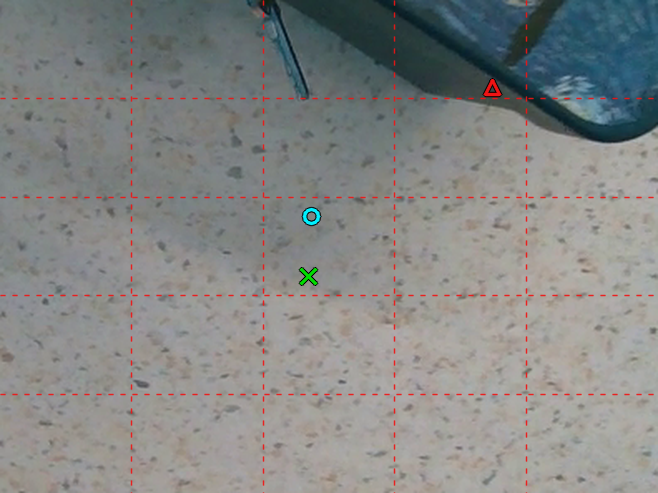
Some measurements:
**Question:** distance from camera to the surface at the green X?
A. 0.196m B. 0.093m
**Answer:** A. 0.196m

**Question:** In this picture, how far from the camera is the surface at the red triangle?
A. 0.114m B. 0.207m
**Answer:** A. 0.114m

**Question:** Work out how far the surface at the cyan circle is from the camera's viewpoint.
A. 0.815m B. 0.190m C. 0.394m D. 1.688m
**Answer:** B. 0.190m

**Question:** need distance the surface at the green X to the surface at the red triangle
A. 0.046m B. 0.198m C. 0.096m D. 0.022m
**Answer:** C. 0.096m

